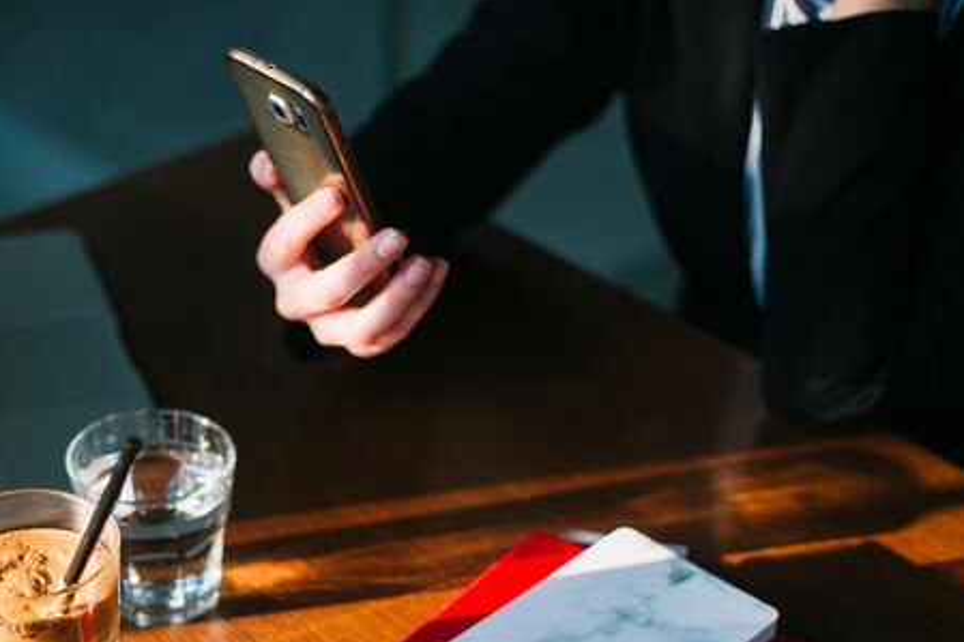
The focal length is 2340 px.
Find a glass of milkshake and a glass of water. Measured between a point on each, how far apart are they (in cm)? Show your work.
Glass of milkshake: at (33, 636), depth ≈ 94.3 cm
Glass of water: at (162, 507), depth ≈ 107.4 cm
Gap in the image plane ≈ 6.6 cm
Depth gap = 107.4 − 94.3 = 13.1 cm
Distance = √(gap in the image plane² + depth gap²) = √(6.6² + 13.1²) = 14.7 cm
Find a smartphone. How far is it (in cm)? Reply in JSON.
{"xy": [303, 144], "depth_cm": 110.5}
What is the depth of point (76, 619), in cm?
94.5
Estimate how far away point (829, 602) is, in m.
1.093
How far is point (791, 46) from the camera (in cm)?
124.4
